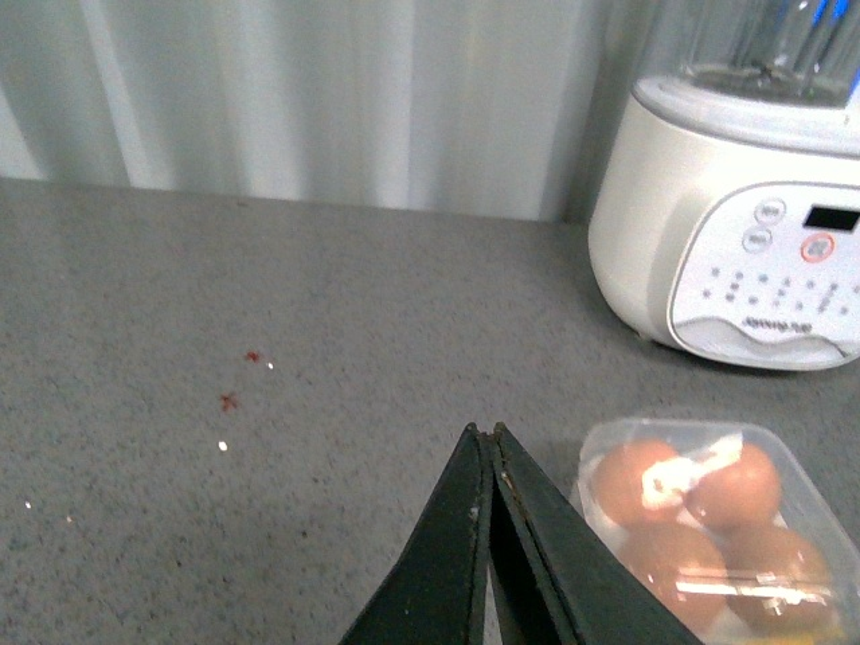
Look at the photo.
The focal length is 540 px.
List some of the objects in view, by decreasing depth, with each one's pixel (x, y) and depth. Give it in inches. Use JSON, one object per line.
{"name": "white kitchen appliance", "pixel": [724, 227], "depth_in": 12.7}
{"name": "brown egg", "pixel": [617, 485], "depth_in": 9.6}
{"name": "brown egg", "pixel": [749, 491], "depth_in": 9.3}
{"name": "clear plastic egg container", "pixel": [720, 522], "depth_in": 9.1}
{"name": "brown egg", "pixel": [767, 555], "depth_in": 8.4}
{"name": "brown egg", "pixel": [676, 562], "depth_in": 8.1}

